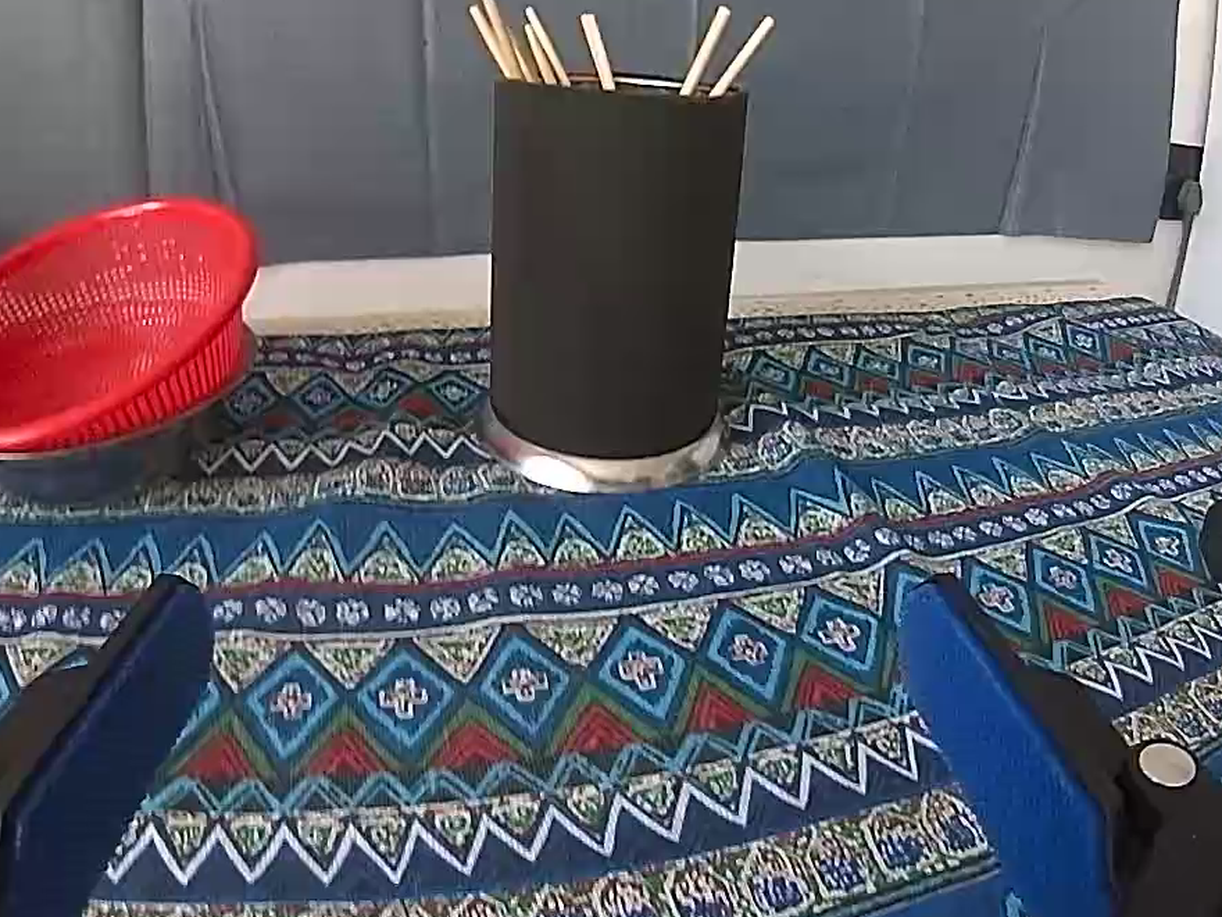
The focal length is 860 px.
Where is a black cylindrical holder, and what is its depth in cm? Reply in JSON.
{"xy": [611, 192], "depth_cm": 32.1}
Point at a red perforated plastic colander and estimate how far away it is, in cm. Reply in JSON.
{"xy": [110, 324], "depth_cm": 41.0}
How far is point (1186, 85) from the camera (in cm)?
72.3
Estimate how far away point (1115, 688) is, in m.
0.230
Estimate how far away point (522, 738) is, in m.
0.229
